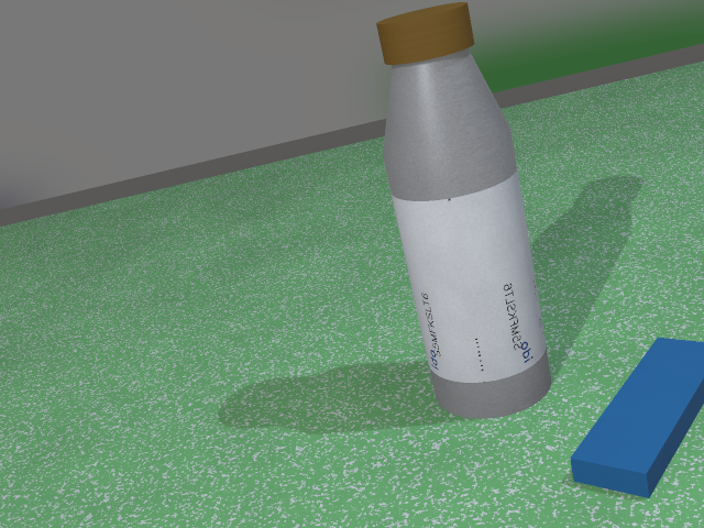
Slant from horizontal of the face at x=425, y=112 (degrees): 72
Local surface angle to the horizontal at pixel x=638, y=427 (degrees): 0
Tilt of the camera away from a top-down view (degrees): 70
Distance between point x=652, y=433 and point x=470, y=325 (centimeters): 6.7
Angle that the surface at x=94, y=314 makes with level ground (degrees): 0
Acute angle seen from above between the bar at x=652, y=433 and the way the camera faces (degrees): 42
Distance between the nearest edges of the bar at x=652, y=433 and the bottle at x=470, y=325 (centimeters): 2.9
